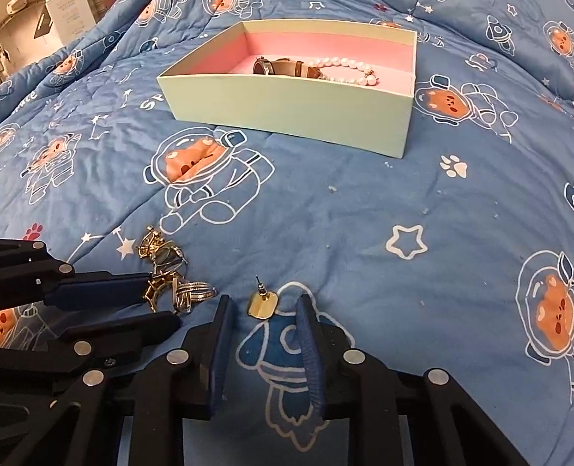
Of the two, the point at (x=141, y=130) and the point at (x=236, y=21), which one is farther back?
the point at (x=236, y=21)
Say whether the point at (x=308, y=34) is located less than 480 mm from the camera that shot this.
yes
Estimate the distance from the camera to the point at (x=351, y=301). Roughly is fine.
around 118 mm
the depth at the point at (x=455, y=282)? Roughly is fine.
around 118 mm
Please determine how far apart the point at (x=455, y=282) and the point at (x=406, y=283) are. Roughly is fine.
around 27 mm
